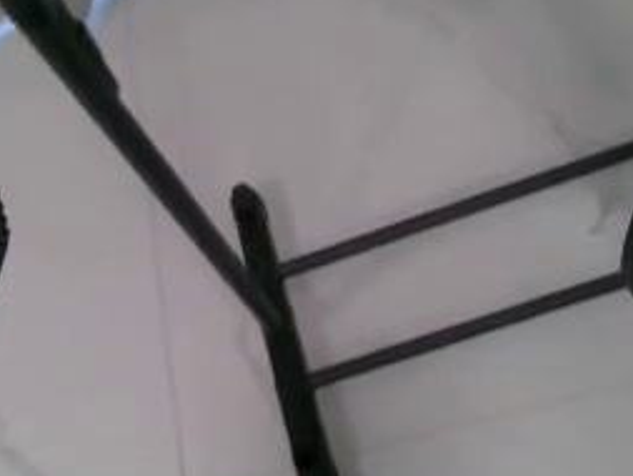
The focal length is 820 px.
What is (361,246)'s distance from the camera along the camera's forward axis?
96.7 centimetres

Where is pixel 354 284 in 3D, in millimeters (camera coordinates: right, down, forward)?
(41, 54, 952)

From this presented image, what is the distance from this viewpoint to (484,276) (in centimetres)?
92.1

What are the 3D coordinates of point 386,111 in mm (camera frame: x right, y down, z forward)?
(88, -162, 1056)

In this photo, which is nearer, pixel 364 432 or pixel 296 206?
pixel 364 432

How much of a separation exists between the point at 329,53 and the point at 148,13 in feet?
1.033

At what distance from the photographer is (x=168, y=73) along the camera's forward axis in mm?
1175

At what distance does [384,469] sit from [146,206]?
1.513 feet

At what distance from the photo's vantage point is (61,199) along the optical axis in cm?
111.1

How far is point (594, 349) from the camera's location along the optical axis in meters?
0.860

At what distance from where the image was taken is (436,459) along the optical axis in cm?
84.3

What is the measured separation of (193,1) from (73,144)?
0.952 feet

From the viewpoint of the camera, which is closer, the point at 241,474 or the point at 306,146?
the point at 241,474

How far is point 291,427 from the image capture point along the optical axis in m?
0.855

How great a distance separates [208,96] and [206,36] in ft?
0.371

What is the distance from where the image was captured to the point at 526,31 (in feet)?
3.500

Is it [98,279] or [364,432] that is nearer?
[364,432]

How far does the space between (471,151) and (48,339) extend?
576 millimetres

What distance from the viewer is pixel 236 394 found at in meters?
0.922

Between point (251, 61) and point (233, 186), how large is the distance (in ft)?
0.676

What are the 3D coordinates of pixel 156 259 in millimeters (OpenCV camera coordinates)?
(-206, 28, 1031)
